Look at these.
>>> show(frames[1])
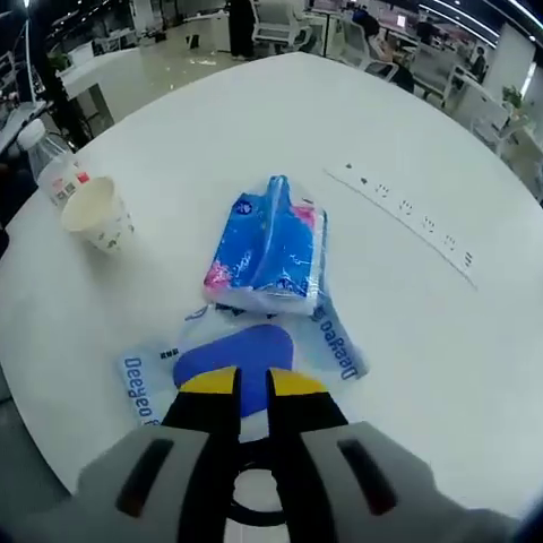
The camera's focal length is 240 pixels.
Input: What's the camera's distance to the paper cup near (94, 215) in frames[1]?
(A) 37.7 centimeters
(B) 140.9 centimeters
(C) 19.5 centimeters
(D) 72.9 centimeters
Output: (C) 19.5 centimeters
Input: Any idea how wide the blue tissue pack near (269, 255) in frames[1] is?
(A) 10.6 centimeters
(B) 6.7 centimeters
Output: (A) 10.6 centimeters
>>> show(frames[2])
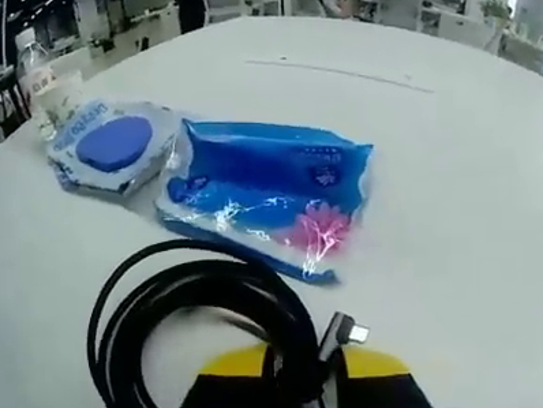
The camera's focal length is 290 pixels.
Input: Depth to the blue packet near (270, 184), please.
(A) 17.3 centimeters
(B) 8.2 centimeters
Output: (A) 17.3 centimeters
